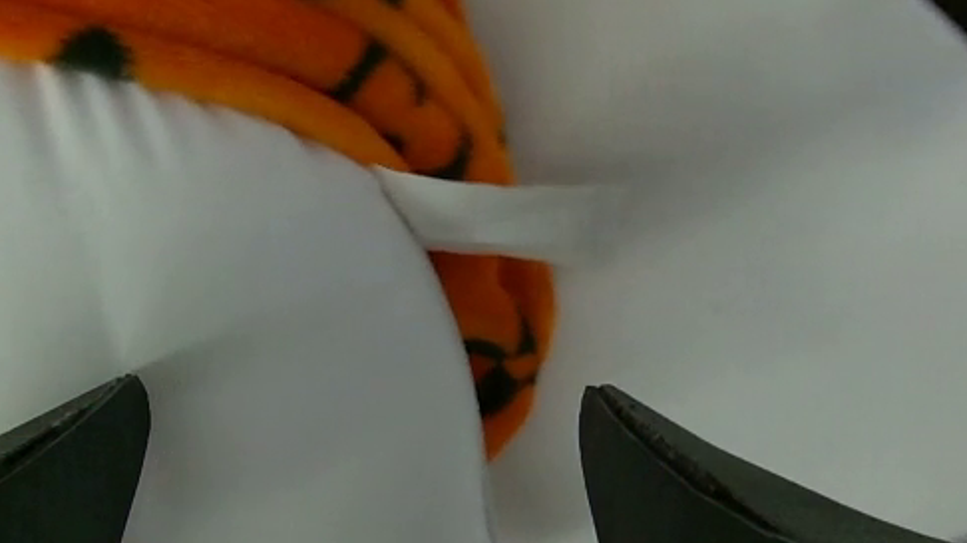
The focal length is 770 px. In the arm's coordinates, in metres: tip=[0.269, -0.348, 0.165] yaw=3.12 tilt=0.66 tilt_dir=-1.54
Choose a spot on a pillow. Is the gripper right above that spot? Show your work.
Pillow: at (265, 458)
Going straight down, the gripper lands at: (367, 369)
Offset right in the picture ~ -0.020 m
Offset up in the picture ~ -0.016 m
Picture right, in the arm's axes = (cos(yaw), sin(yaw)) = (cos(3.12), sin(3.12)) = (-1.000, 0.022)
Picture up, in the arm's axes = (-sin(yaw), cos(yaw)) = (-0.022, -1.000)
Move = offset right * picture right + offset up * picture up = -0.020 * (-1.000, 0.022) + (-0.016) * (-0.022, -1.000) = (0.020, 0.016) m
Target = tip + move = (0.269, -0.348) + (0.020, 0.016) = (0.289, -0.332) m
Length of the move = sqrt(0.020**2 + 0.016**2) = 0.026 m
Lined up (within 0.02 m)? 0.026 >= 0.02, so no
